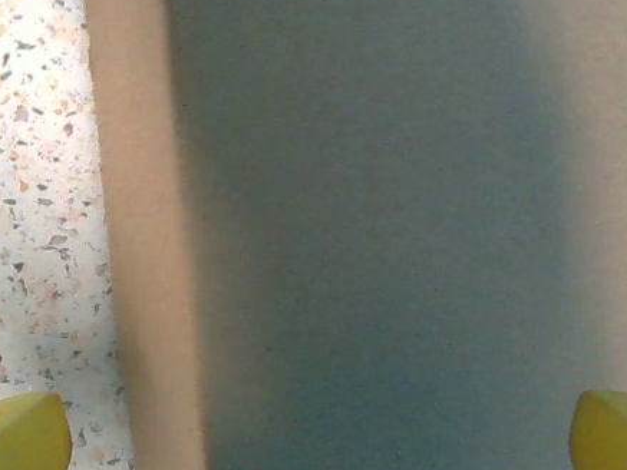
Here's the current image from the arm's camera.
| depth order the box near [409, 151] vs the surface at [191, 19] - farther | The box near [409, 151]. |
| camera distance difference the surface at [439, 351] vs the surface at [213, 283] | 1.1 in. |
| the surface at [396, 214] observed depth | 4.4 in. |
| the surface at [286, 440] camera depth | 4.1 in. |
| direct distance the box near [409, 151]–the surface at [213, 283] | 1.9 in. |
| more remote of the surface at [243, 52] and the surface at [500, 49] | The surface at [500, 49]. |
